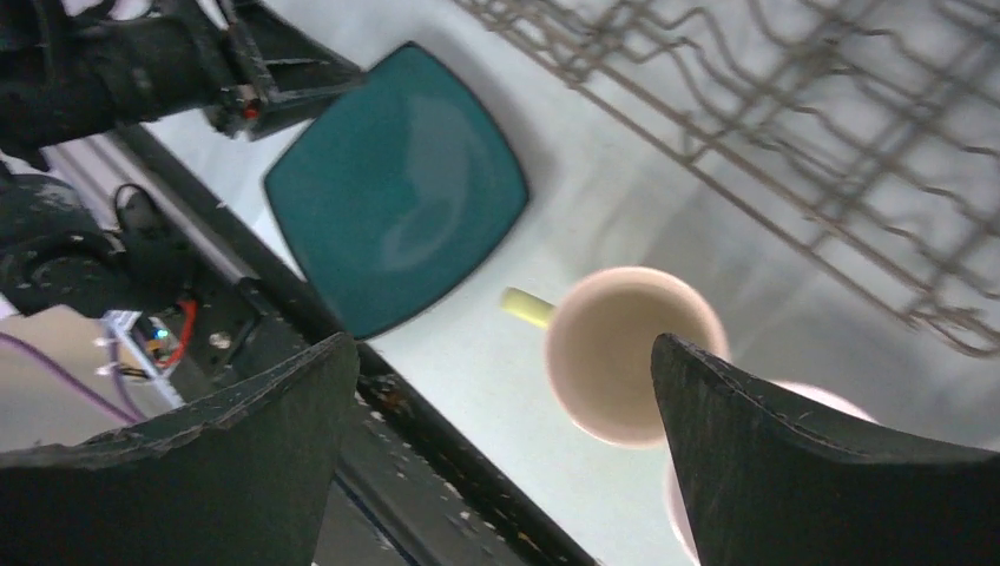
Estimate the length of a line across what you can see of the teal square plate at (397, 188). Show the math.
Actual size ≈ 18.9 cm
Opposite edges: (303, 271), (487, 114)
Apparent size = √((487 − 303)² + (271 − 114)²) = 242 px
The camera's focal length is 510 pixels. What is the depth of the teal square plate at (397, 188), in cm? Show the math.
Depth = focal length × actual size / apparent size = 510 × 18.9 / 242 = 39.8 cm
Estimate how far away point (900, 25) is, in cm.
29.5
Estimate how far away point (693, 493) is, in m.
0.116
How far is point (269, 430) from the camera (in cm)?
9.6
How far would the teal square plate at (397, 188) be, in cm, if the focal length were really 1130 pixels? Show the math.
Depth = focal length × actual size / apparent size = 1130 × 18.9 / 242 = 88.3 cm
